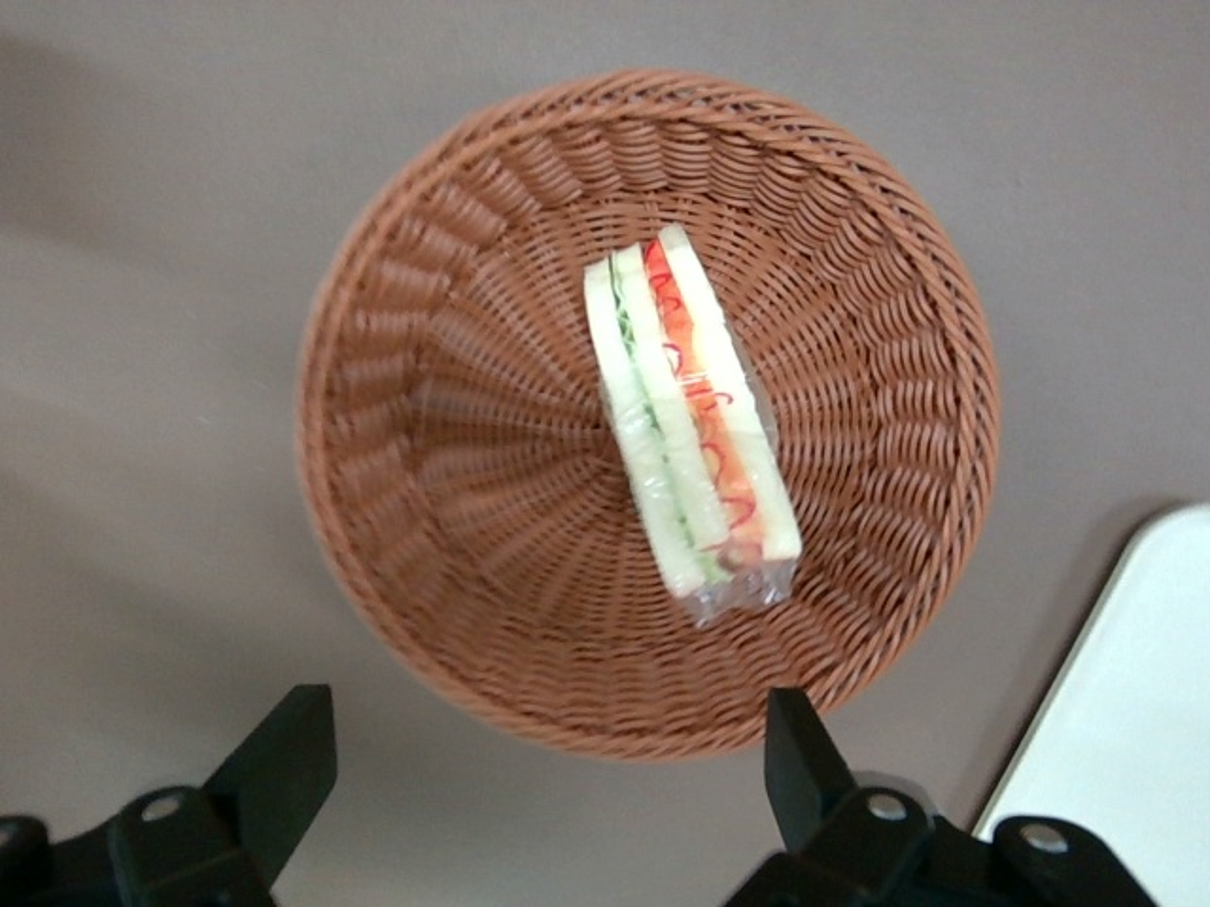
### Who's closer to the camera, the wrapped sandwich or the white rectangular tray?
The wrapped sandwich

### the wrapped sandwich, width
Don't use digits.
Fifty-one millimetres

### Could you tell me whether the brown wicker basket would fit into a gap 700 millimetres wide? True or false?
True

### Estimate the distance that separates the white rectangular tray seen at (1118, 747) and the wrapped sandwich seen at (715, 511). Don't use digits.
Three hundred four millimetres

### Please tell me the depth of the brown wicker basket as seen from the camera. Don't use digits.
Three hundred sixty-one millimetres

